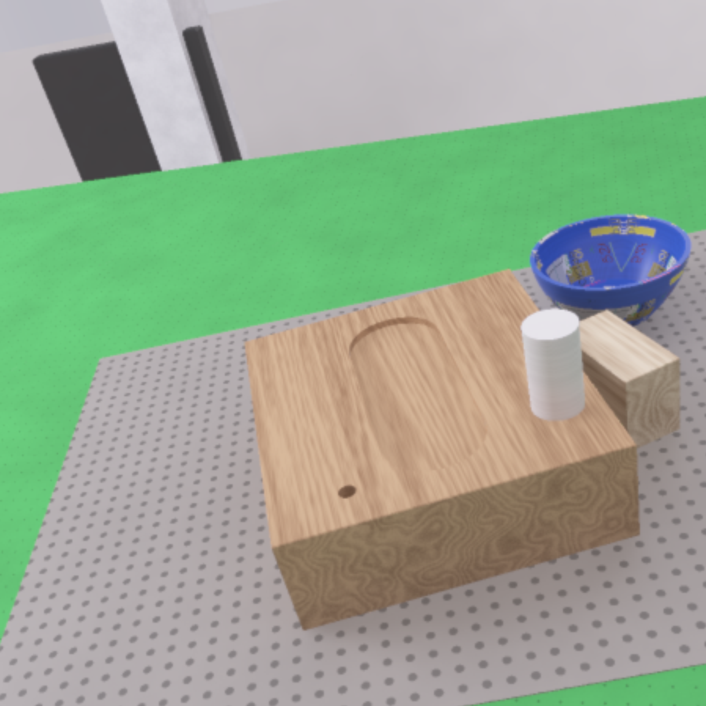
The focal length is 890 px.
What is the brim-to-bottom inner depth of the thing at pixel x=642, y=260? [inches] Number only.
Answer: 1.4
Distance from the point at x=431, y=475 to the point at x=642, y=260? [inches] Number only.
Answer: 10.7
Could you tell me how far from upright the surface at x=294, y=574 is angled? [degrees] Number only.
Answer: 0
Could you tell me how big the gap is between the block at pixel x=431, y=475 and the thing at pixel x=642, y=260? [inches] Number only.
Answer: 0.8
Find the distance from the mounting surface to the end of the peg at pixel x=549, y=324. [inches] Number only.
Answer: 1.7
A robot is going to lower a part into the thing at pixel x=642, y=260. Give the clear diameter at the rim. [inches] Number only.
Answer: 3.6
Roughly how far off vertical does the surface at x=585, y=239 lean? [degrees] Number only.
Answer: 20
